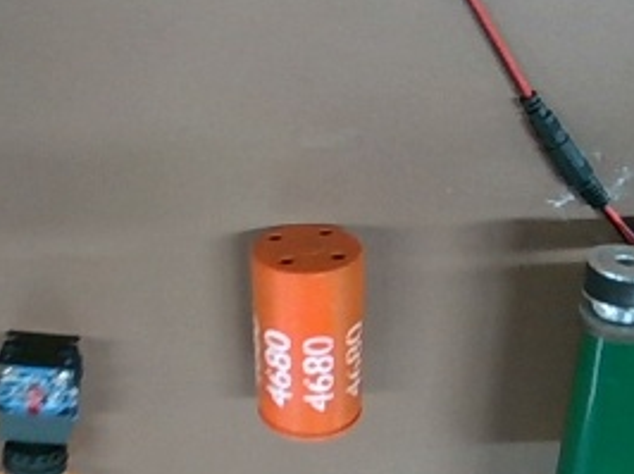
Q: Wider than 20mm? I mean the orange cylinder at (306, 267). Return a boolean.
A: True
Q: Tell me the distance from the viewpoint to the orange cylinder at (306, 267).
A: 35.6cm
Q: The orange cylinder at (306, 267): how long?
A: 8.7cm
